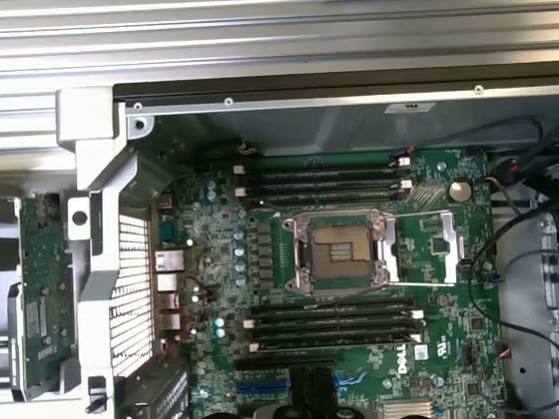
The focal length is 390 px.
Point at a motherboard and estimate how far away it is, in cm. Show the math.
Position in the image: (326, 260)
Opposite edges: (155, 305), (468, 298)
Size in the image = √((468 - 155)² + (305 - 298)²) = 313 px
Actual size ≈ 27.9 cm
Distance = focal length × actual size / size in the image = 390 × 27.9 / 313 = 34.8 cm
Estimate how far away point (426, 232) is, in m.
0.360
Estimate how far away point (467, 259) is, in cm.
35.6
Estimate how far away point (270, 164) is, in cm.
36.0
